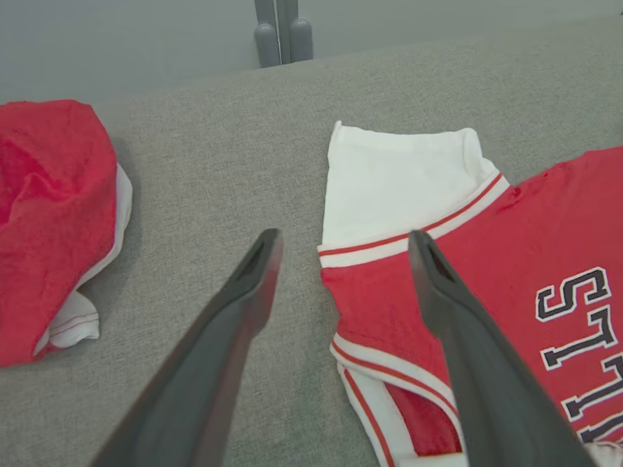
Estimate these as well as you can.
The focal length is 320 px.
1. Compute the depth of the point at (410, 211) in camera coordinates.
[A] 0.034m
[B] 0.064m
[C] 0.237m
[D] 0.124m
[C]
2. distance the point at (568, 167) and the point at (585, 429)
[A] 0.117m
[B] 0.202m
[B]
3. how far apart the point at (47, 407) and the point at (281, 191)
[A] 0.446m
[B] 0.203m
[B]
